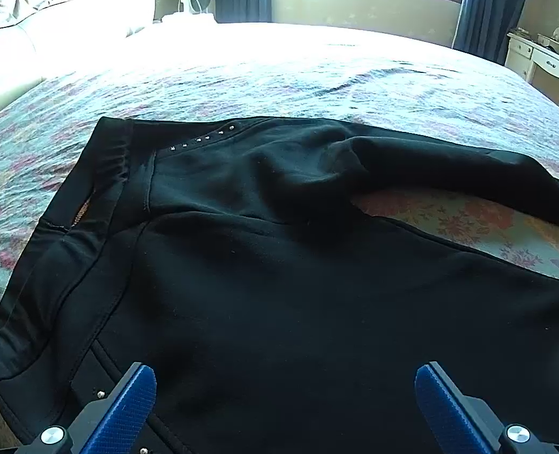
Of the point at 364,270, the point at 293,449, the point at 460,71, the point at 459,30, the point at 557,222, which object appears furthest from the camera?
the point at 459,30

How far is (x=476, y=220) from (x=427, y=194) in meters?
0.060

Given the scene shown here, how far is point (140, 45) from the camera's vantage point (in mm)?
989

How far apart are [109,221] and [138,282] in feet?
0.275

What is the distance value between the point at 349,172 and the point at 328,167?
20 mm

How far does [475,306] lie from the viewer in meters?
0.221

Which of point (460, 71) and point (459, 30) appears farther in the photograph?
point (459, 30)

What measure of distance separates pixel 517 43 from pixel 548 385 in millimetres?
3154

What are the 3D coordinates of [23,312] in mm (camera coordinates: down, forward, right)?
(59, 196, -203)

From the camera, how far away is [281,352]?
19.2cm

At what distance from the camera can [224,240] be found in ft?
0.833

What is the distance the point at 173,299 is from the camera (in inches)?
8.54

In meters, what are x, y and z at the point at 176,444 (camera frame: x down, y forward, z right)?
(0.117, 0.145, -0.058)

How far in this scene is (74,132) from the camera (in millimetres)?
441

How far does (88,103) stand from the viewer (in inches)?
21.61

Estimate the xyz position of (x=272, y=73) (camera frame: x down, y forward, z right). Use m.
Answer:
(-0.311, 0.615, -0.015)

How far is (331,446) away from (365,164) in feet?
0.778

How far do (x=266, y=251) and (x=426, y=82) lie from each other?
0.663 m

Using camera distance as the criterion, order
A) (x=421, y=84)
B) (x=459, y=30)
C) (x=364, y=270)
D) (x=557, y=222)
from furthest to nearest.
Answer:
1. (x=459, y=30)
2. (x=421, y=84)
3. (x=557, y=222)
4. (x=364, y=270)

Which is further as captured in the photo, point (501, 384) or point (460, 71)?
point (460, 71)

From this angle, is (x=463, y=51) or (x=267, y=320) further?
(x=463, y=51)

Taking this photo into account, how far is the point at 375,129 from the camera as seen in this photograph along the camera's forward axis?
41.3cm

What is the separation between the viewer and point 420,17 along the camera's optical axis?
238.7cm
